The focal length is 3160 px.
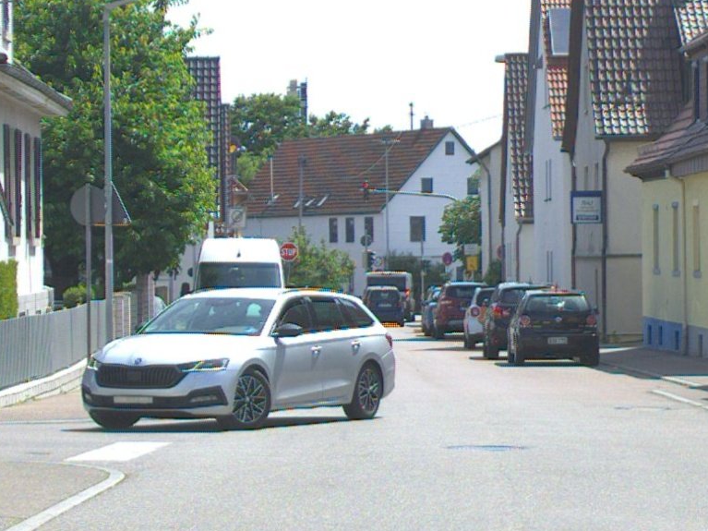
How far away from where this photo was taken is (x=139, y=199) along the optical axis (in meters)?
52.9

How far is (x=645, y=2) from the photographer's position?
7928 cm

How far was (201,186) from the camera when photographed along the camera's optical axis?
63.5 metres

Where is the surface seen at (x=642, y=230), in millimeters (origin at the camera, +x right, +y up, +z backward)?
(7011, 842, -76863)

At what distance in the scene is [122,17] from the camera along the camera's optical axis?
6449 centimetres

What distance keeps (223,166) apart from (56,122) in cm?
1226

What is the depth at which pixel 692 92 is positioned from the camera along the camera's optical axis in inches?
3051

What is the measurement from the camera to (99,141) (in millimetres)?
62012

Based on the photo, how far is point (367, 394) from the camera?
111ft

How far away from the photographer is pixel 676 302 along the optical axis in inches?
2701

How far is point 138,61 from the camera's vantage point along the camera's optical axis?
209ft

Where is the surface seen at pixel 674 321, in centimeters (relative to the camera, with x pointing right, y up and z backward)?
(698, -121, -6887)

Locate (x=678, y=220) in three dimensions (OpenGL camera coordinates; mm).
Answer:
(6956, 955, -67765)
